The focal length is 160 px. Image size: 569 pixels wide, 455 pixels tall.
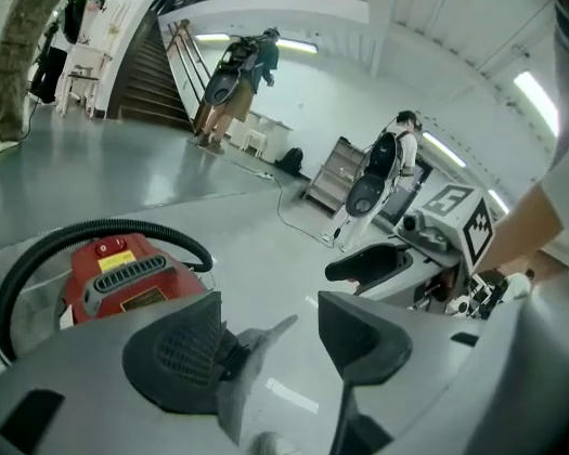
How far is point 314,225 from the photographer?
213.6 cm

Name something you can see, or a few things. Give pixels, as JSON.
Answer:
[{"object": "staircase", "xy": [149, 76]}]

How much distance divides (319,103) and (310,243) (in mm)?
2733

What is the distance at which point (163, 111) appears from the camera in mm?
1704

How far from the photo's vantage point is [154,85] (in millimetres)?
1571

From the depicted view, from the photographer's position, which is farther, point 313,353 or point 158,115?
point 158,115

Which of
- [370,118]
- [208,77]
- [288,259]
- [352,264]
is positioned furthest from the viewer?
[370,118]

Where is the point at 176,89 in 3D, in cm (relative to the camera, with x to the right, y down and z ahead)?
(-189.4, -246.5, 196.4)

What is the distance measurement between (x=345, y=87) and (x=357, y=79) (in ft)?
0.939

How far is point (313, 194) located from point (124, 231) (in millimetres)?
3069

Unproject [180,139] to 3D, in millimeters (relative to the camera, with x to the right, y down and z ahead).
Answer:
(-1156, -987, 1465)

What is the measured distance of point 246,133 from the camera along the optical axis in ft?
8.980

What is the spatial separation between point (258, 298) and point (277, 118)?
11.032 ft

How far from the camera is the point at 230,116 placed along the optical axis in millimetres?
1491

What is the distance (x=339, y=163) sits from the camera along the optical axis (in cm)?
277.7

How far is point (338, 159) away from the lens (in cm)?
276.2

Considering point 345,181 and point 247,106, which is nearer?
point 247,106

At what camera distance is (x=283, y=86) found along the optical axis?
270.1cm
